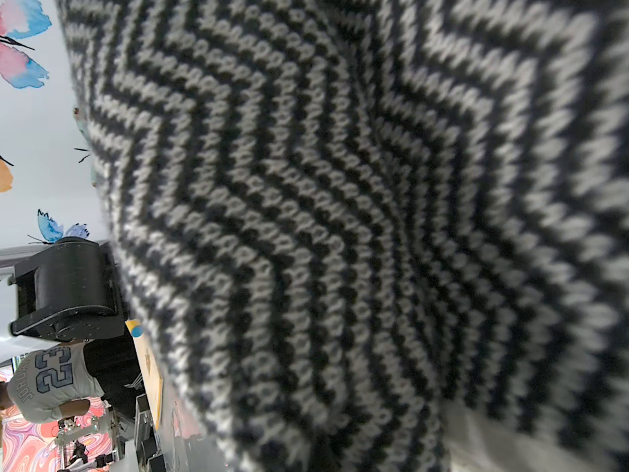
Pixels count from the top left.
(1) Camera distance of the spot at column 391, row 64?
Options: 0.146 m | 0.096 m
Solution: 0.096 m
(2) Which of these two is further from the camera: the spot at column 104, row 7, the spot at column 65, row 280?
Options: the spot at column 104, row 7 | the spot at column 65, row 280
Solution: the spot at column 65, row 280
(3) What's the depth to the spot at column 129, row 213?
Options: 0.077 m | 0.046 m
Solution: 0.077 m
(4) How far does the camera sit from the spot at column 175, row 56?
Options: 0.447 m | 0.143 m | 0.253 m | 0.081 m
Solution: 0.081 m
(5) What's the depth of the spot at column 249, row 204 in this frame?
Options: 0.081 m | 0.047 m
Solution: 0.081 m
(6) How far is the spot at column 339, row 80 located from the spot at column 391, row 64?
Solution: 0.015 m.
